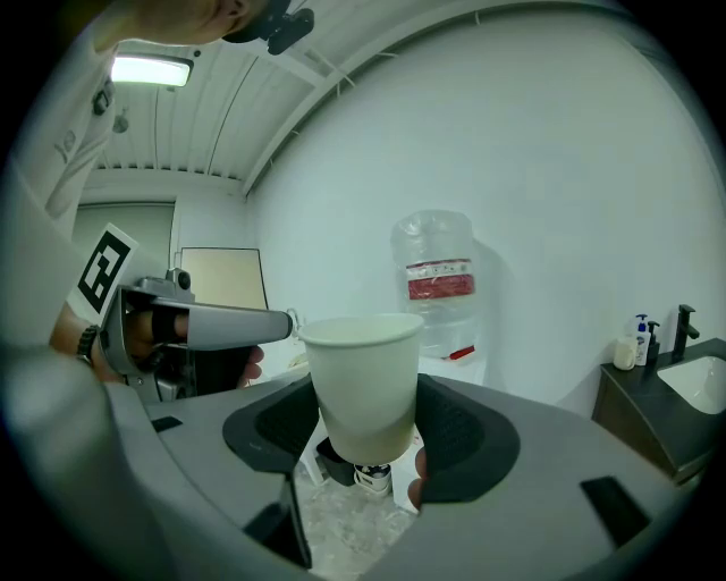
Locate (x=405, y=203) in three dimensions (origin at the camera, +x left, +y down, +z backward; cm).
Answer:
(-18.9, -39.7, -73.5)

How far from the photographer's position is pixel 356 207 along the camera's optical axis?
2.998 feet

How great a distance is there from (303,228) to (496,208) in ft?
3.991

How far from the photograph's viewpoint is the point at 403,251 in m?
0.505

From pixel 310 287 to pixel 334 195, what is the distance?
0.656 metres

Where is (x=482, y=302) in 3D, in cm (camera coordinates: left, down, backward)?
(-43.5, 4.9, -55.9)

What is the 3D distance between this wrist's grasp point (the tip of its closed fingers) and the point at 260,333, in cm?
7.4

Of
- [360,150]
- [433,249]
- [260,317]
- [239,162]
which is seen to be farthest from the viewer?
[239,162]

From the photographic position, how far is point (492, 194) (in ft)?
1.655

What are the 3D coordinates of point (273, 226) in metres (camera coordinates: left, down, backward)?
(0.918, -0.635, -1.559)

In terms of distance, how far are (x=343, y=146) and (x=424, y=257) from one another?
1051 mm

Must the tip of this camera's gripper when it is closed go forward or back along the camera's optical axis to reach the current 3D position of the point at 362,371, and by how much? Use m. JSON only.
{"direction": "back", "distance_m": 0.029}

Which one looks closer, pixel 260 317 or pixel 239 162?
pixel 260 317

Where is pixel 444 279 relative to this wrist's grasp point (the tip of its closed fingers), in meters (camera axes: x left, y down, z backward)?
(-0.217, -0.078, -0.322)

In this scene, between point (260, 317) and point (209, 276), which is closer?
point (260, 317)

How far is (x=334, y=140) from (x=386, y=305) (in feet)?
4.027

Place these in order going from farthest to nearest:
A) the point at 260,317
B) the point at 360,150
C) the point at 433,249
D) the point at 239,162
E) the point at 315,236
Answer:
the point at 239,162 > the point at 315,236 > the point at 360,150 > the point at 433,249 > the point at 260,317

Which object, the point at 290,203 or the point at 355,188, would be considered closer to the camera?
the point at 355,188

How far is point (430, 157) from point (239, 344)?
913mm

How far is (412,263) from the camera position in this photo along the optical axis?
0.477m

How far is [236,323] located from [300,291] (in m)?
1.275

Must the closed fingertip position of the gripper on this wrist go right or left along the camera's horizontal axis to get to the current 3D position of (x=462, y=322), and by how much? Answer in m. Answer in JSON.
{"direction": "right", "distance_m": 0.274}

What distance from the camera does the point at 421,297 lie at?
459 mm

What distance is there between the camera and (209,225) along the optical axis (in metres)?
1.632

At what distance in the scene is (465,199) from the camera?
57.1 cm

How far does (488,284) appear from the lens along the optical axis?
21.45 inches

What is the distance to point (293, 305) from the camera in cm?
138.3
